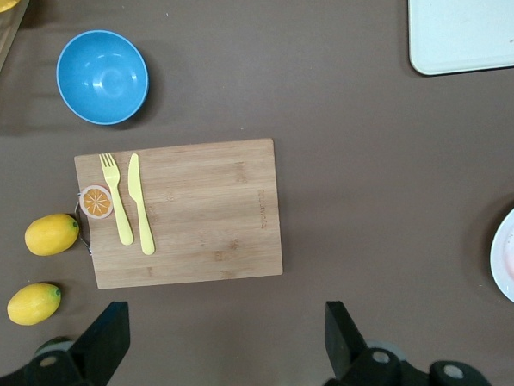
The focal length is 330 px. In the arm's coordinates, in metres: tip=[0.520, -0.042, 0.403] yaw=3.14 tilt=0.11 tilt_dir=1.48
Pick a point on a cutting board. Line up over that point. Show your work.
Cutting board: pixel (210, 192)
Where the gripper would land: (244, 172)
Error right in the image: about -0.058 m
Error up in the image: about -0.032 m
Image right, in the arm's axes = (cos(yaw), sin(yaw)) = (cos(3.14), sin(3.14)) = (-1.000, 0.002)
Image up, in the arm's axes = (-sin(yaw), cos(yaw)) = (-0.002, -1.000)
Move = error right * image right + error up * image up = -0.058 * (-1.000, 0.002) + (-0.032) * (-0.002, -1.000) = (0.058, 0.032) m
New position = tip + move = (0.520, -0.042) + (0.058, 0.032) = (0.578, -0.010) m
Length of the move = sqrt(0.058^2 + 0.032^2) = 0.066 m
Already lined up (within 0.02 m)? 0.066 >= 0.02, so no
